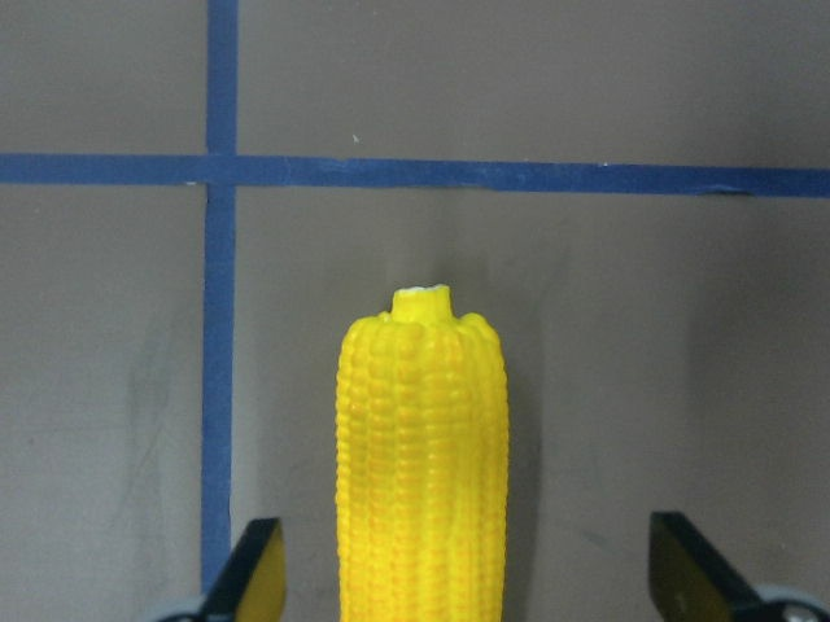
**From the wrist camera, does the corn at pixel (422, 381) show up left or right of the gripper?**
left

**In the wrist image, what vertical offset does the corn have from the end effector's pointing axis, in cm?**
3.9cm up

**Along the line the hand is pointing, how far ahead of the fingertips does the corn lie, in cm?**
0.7cm

